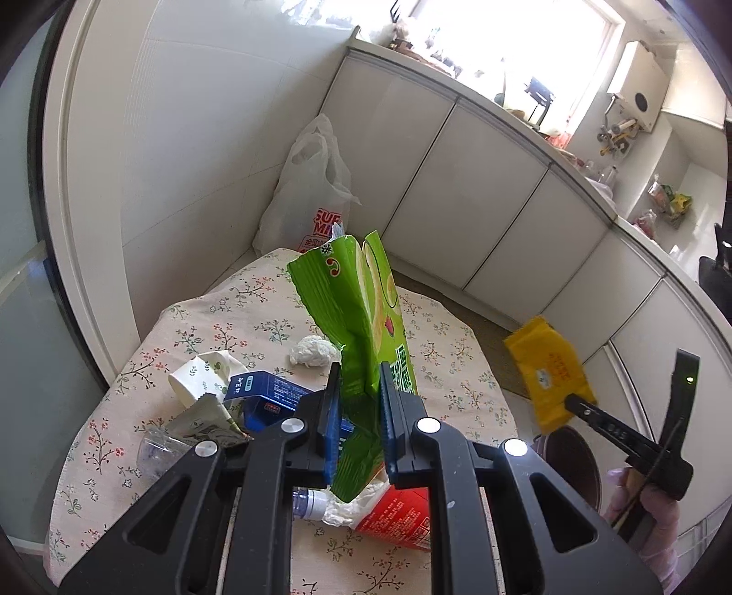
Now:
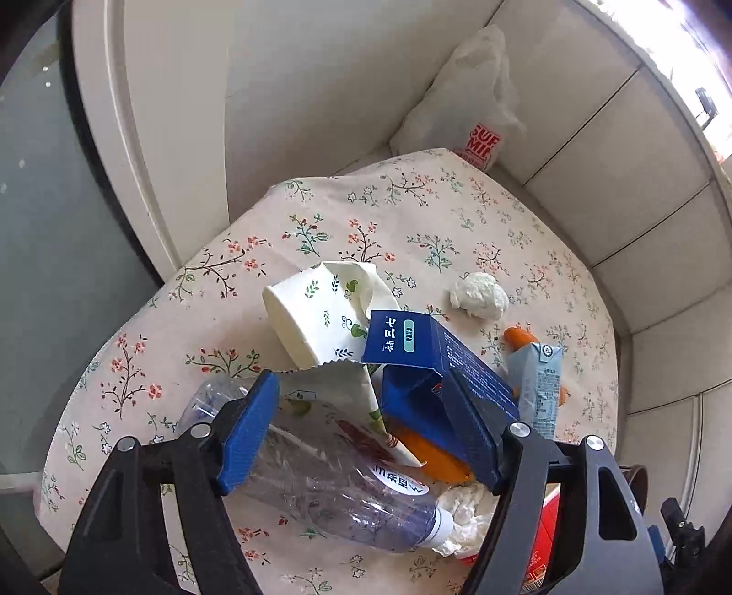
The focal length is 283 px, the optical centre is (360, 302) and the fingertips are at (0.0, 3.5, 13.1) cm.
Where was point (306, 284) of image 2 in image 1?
[189, 369]
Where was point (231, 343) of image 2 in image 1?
[158, 414]
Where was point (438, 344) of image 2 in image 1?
[266, 384]
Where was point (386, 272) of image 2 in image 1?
[242, 354]
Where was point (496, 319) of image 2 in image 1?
[327, 363]
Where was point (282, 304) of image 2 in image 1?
[180, 382]
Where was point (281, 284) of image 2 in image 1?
[176, 371]
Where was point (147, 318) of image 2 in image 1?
[105, 407]
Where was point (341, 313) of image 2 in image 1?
[213, 382]
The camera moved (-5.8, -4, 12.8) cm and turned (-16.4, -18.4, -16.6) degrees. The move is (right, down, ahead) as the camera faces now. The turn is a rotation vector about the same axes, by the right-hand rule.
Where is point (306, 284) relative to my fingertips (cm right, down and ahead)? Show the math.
In image 1: (189, 369)
Lens distortion: too large to triangulate
Depth ≈ 16.9 cm
Right of the camera = (x - centre x) × depth / focal length = (306 - 360) × 16.9 / 283 = -3.2 cm
Down from the camera = (y - centre y) × depth / focal length = (284 - 302) × 16.9 / 283 = -1.1 cm
From the fingertips = (right, down, depth) - fingertips = (-3.2, -1.1, 16.9) - (0.0, 3.5, 13.1) = (-3.2, -4.6, 3.8) cm
Between the fingers? no
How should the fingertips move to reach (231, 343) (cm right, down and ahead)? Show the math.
In image 1: (158, 414)
Lens distortion: too large to triangulate
Depth ≈ 18.0 cm
Right of the camera ≈ -8.9 cm
Down from the camera ≈ 2.8 cm
From the fingertips = (right, down, depth) - fingertips = (-8.9, 2.8, 18.0) - (0.0, 3.5, 13.1) = (-8.9, -0.7, 4.9) cm
Between the fingers? no
